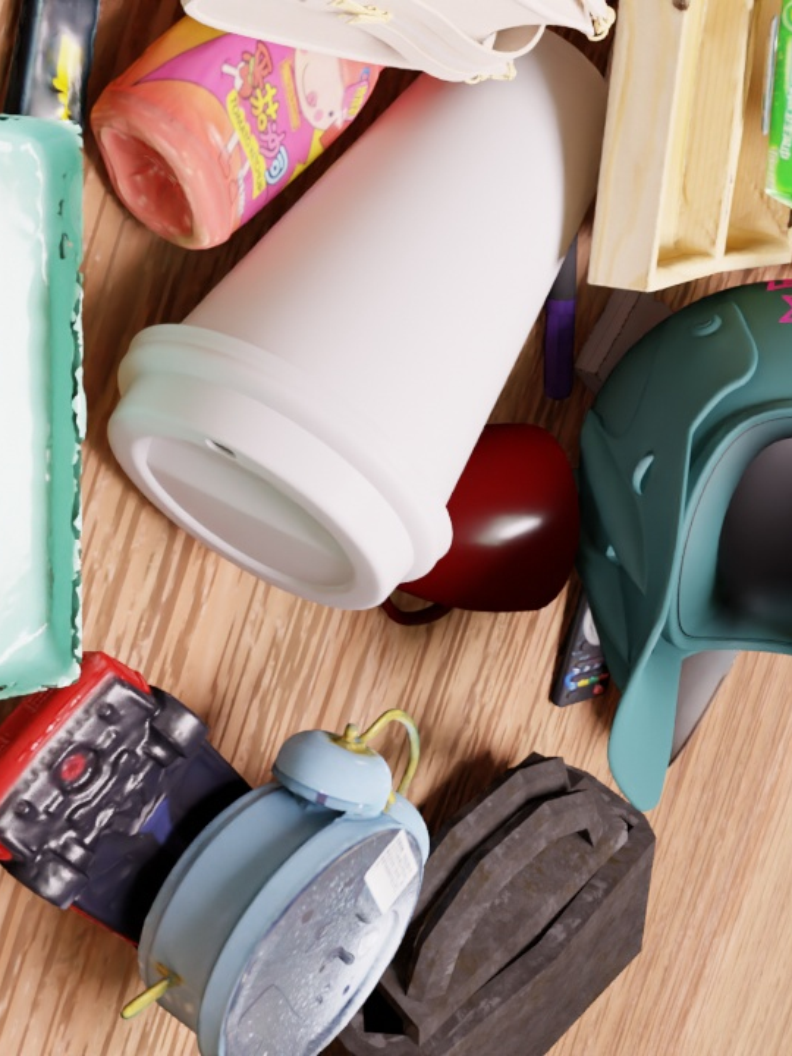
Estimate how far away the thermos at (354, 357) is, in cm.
51.4
